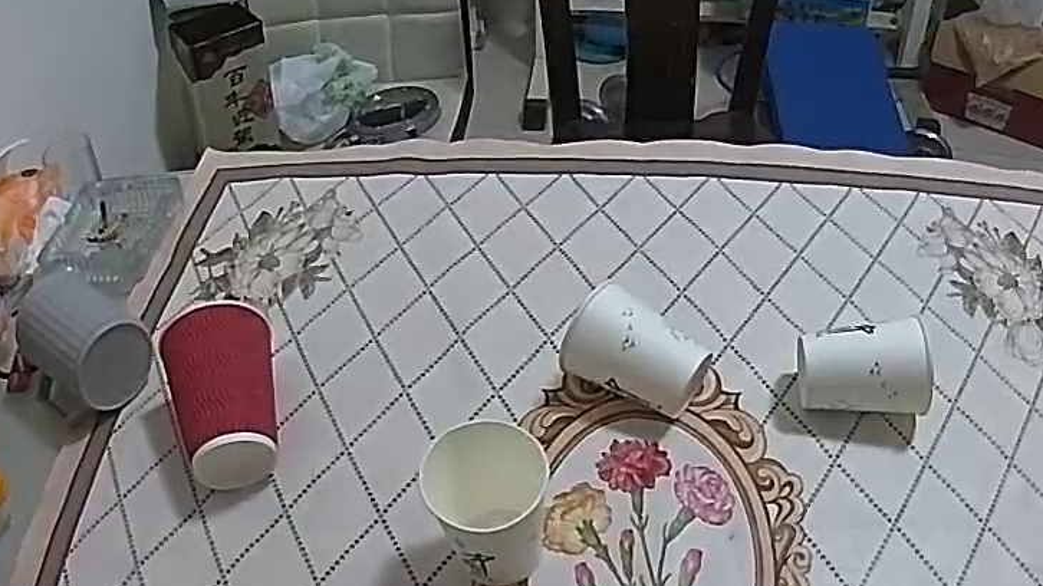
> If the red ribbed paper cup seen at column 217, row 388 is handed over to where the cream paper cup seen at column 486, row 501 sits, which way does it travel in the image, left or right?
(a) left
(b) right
b
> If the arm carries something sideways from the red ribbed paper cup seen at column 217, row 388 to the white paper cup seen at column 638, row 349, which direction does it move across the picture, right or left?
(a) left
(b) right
b
